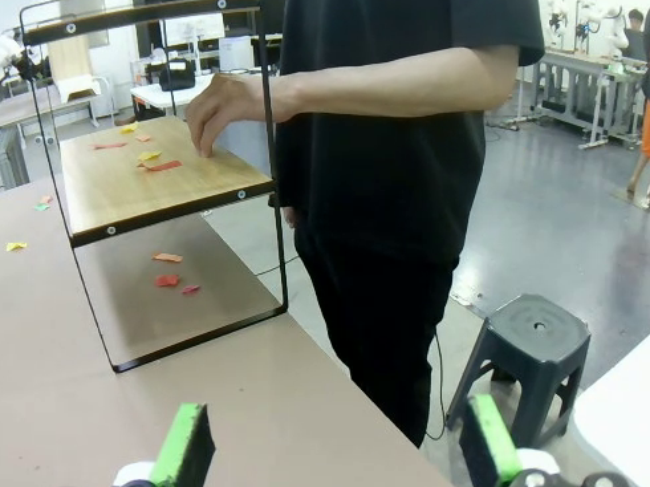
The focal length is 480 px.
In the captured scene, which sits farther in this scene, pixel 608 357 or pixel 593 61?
pixel 593 61

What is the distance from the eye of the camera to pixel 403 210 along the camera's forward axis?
0.594m

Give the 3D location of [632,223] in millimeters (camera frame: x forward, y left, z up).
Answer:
(2505, -1883, 144)

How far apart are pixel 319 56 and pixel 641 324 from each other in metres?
1.877

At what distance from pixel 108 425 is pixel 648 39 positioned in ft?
10.959

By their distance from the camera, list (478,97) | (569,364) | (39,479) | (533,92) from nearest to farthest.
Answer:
1. (39,479)
2. (478,97)
3. (569,364)
4. (533,92)

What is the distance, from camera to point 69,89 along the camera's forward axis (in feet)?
6.491

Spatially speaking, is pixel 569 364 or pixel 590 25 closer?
pixel 569 364

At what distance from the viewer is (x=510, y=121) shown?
433.0 cm

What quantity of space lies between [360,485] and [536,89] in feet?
15.980

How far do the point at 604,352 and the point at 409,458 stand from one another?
5.308 feet

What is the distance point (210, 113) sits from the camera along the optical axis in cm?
50.3

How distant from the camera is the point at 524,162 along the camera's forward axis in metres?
3.386

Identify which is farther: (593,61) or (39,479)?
(593,61)

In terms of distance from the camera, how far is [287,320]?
1.755 feet

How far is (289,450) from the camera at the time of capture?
14.73 inches

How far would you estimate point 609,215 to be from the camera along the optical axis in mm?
2604

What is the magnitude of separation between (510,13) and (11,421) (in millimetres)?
660

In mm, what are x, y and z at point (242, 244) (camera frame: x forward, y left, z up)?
(2562, 449, -6)

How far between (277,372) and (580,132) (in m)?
4.699

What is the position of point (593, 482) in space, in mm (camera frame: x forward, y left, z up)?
(83, -59, -51)

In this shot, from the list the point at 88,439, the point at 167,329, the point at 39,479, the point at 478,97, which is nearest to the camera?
the point at 39,479

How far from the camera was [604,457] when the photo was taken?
0.339 meters
